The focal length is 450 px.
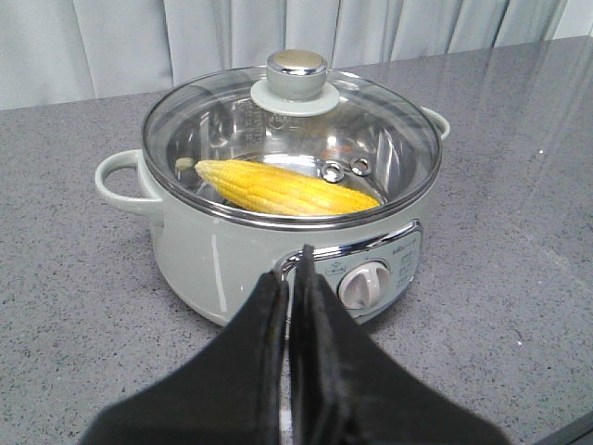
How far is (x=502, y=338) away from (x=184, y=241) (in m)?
0.27

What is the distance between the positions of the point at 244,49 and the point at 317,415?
719 millimetres

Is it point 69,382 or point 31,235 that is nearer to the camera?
point 69,382

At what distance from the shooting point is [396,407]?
61mm

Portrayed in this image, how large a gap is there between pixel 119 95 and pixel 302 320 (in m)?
0.67

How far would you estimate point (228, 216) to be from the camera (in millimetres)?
284

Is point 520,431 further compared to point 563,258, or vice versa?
point 563,258

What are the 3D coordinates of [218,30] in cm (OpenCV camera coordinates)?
(-12.0, -26.1, 69.3)

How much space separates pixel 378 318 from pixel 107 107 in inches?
19.67

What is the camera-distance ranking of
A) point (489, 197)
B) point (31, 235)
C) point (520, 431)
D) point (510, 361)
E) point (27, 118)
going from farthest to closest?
point (27, 118) → point (489, 197) → point (31, 235) → point (510, 361) → point (520, 431)

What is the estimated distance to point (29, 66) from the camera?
62.5 cm

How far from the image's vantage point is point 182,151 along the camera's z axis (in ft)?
1.25

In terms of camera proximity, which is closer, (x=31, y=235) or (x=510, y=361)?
(x=510, y=361)

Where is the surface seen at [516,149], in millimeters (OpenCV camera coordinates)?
(303, -72, 632)

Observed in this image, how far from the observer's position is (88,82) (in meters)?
0.67

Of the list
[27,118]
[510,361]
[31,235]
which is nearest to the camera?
[510,361]

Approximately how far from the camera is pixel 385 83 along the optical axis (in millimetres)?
784

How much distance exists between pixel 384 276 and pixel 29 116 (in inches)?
22.07

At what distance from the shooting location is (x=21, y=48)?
0.61 m

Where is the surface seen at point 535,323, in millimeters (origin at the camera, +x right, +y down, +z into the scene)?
(207, 105, 399)

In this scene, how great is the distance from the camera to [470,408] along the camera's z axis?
0.34m

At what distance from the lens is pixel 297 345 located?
108mm

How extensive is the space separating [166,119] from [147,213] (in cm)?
9.4
